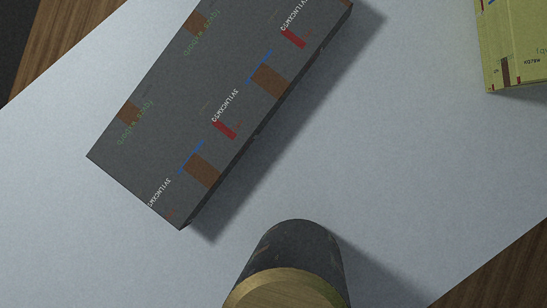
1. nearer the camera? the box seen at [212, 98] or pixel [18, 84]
the box seen at [212, 98]
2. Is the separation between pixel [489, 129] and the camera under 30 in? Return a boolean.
true
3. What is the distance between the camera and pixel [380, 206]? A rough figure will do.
approx. 13 in
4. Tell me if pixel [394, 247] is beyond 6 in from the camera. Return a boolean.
true
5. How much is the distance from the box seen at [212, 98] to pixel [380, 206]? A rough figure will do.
approx. 5 in
